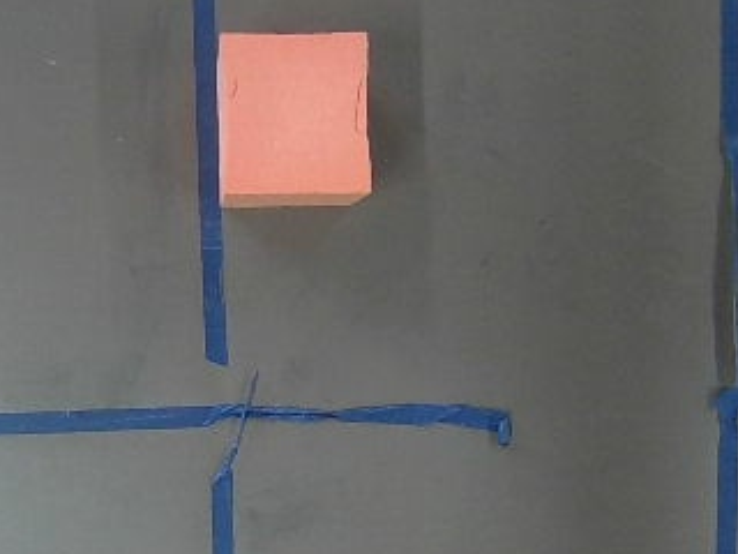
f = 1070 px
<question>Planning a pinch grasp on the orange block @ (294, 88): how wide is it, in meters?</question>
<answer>0.058</answer>
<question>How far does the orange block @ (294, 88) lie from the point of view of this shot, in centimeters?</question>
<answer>42.5</answer>
